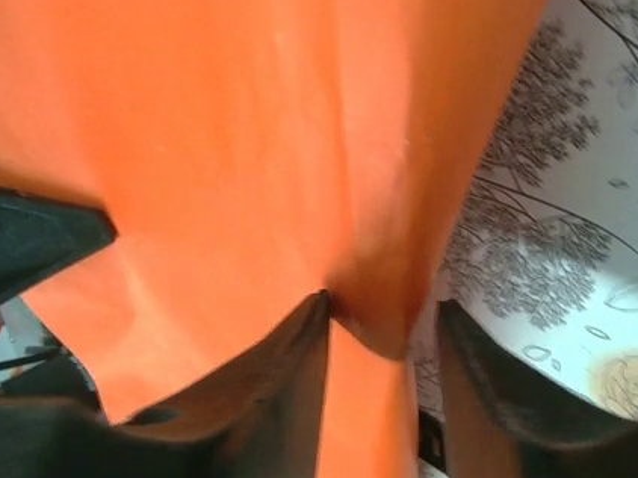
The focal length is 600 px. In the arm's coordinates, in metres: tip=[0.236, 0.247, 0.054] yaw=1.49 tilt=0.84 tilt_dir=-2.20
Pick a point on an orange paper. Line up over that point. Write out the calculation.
Orange paper: pixel (259, 65)
Spot straight below the gripper: (408, 294)
Gap right in the picture ≈ -0.050 m
Gap up in the picture ≈ 0.052 m
Picture right, in the arm's axes = (cos(yaw), sin(yaw)) = (cos(1.49), sin(1.49)) = (0.081, 0.997)
Picture up, in the arm's axes = (-sin(yaw), cos(yaw)) = (-0.997, 0.081)
Move = gap right × picture right + gap up × picture up = -0.050 × (0.081, 0.997) + 0.052 × (-0.997, 0.081) = (-0.056, -0.046) m
New position = tip + move = (0.236, 0.247) + (-0.056, -0.046) = (0.180, 0.201) m
Length of the move = √((-0.056)² + (-0.046)²) = 0.072 m
Already lined up (within 0.02 m)? 0.072 ≥ 0.02, so no
